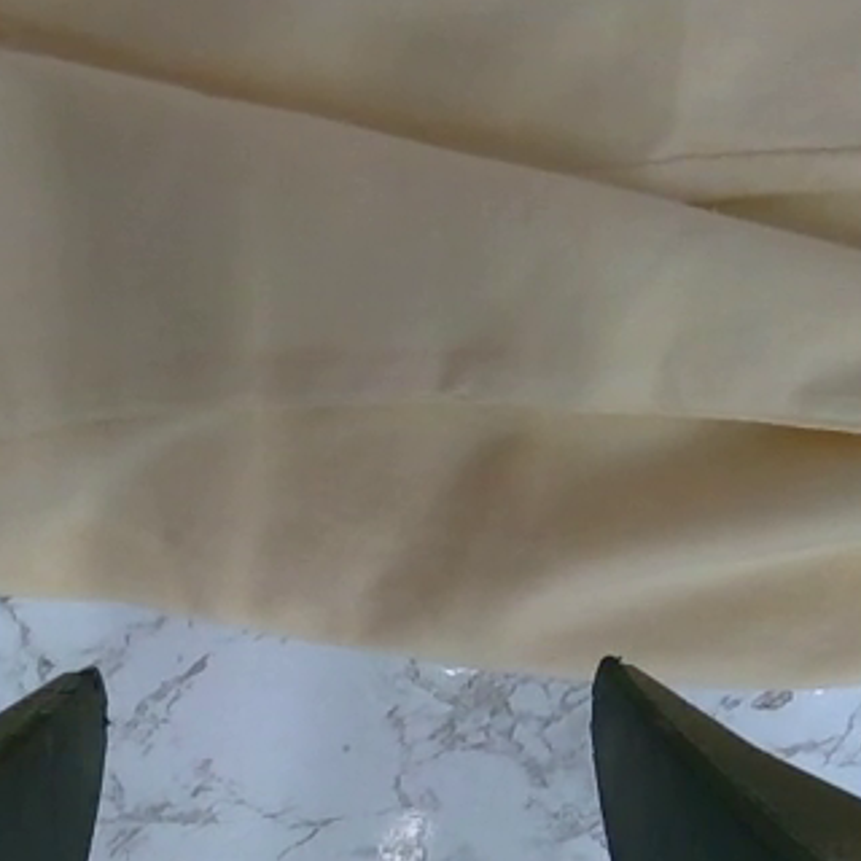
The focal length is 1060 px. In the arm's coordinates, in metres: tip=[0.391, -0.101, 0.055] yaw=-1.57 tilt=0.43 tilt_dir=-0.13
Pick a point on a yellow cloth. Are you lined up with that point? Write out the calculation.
Yellow cloth: at (684, 291)
Where the gripper would land: (332, 564)
Offset right in the picture ≈ 0.051 m
Offset up in the picture ≈ 0.051 m
Picture right, in the arm's axes = (cos(yaw), sin(yaw)) = (cos(-1.57), sin(-1.57)) = (0.001, -1.000)
Picture up, in the arm's axes = (-sin(yaw), cos(yaw)) = (1.000, 0.001)
Move = offset right × picture right + offset up × picture up = 0.051 × (0.001, -1.000) + 0.051 × (1.000, 0.001) = (0.051, -0.051) m
Target = tip + move = (0.391, -0.101) + (0.051, -0.051) = (0.442, -0.152) m
Distance to move = √(0.051² + (-0.051)²) = 0.072 m
Lined up (within 0.02 m)? 0.072 ≥ 0.02, so no
